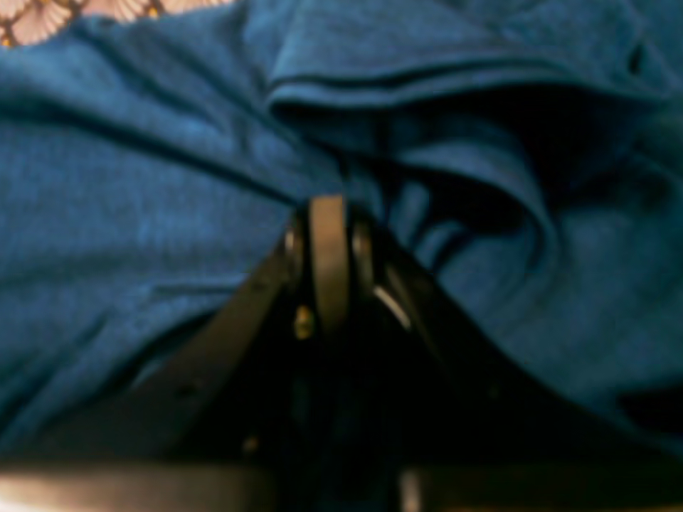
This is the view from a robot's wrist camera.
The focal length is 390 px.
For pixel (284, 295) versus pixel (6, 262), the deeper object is pixel (6, 262).
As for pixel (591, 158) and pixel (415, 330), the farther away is pixel (591, 158).
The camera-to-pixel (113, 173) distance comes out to 14.6 cm.
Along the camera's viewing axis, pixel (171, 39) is 14.3 cm out.
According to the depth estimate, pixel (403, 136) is 11.5 cm from the camera.
